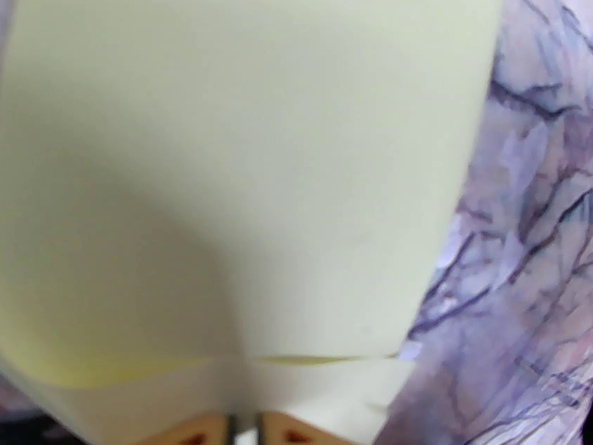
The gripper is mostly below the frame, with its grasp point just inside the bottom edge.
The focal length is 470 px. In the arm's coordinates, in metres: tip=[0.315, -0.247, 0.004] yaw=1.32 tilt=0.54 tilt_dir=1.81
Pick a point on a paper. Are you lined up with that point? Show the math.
Paper: pixel (241, 93)
Spot straight below the gripper: (220, 414)
Error right in the image ≈ 0.002 m
Error up in the image ≈ 0.065 m
Image right, in the arm's axes = (cos(yaw), sin(yaw)) = (cos(1.32), sin(1.32)) = (0.248, 0.969)
Image up, in the arm's axes = (-sin(yaw), cos(yaw)) = (-0.969, 0.248)
Move = error right × image right + error up × image up = 0.002 × (0.248, 0.969) + 0.065 × (-0.969, 0.248) = (-0.062, 0.018) m
New position = tip + move = (0.315, -0.247) + (-0.062, 0.018) = (0.253, -0.229) m
Distance to move = √((-0.062)² + 0.018²) = 0.065 m
Lined up (within 0.02 m)? 0.065 ≥ 0.02, so no
